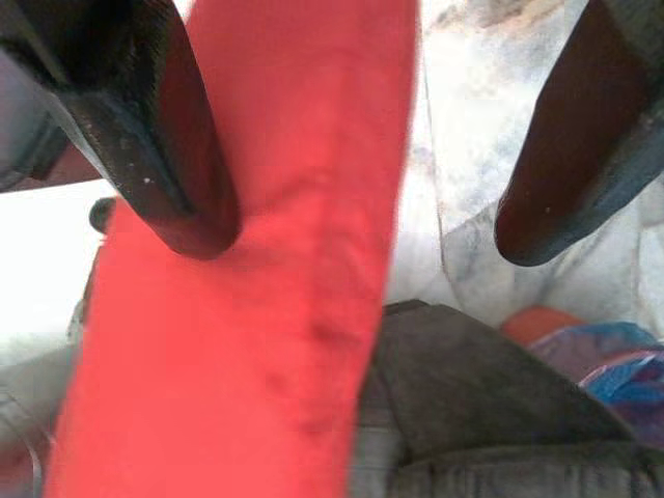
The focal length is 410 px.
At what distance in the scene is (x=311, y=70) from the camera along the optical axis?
0.100 metres

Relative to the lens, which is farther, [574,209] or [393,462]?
[393,462]

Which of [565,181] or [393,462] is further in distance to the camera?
[393,462]

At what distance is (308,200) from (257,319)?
3.0 centimetres

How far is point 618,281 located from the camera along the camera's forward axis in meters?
0.870

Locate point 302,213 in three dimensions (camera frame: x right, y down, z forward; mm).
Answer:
(-8, -9, 96)

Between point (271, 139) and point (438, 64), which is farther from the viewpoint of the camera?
point (438, 64)

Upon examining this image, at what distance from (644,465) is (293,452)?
0.375m

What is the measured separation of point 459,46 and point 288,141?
28.07 inches

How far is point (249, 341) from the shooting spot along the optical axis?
9.5 cm

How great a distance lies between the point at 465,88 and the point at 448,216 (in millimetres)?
229

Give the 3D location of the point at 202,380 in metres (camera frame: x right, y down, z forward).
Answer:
(-0.031, 0.030, 0.096)

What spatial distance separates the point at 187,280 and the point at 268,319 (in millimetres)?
22

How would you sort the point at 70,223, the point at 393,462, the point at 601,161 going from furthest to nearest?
the point at 70,223 → the point at 393,462 → the point at 601,161

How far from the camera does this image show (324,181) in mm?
97

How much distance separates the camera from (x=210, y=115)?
7.4 centimetres

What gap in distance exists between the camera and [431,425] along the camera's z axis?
1.434 feet

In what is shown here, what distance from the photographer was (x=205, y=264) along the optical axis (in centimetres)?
9.8

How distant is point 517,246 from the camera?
3.73 inches

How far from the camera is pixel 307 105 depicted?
9.9 cm

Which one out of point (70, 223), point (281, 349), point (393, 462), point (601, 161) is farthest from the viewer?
point (70, 223)

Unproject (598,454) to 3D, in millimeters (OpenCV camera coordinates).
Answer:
(223, 171, 342)
